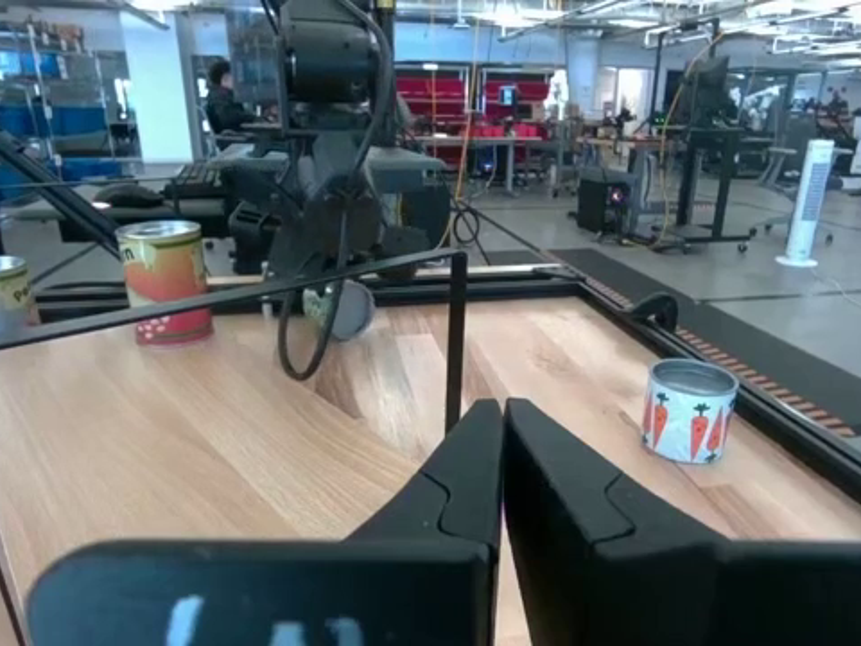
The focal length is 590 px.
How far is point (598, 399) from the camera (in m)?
0.53
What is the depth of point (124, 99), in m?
3.71
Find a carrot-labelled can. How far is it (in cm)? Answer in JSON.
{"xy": [693, 388], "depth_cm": 44.0}
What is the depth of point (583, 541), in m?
0.06
